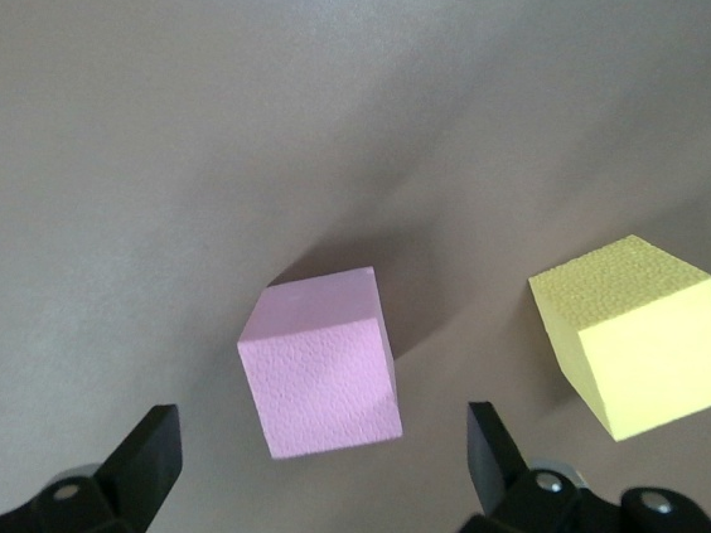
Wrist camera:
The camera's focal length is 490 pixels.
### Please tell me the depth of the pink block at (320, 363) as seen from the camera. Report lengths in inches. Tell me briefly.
The estimated depth of the pink block at (320, 363) from the camera is 7.9 in.

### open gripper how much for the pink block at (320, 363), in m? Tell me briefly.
The estimated width of the pink block at (320, 363) is 0.060 m.

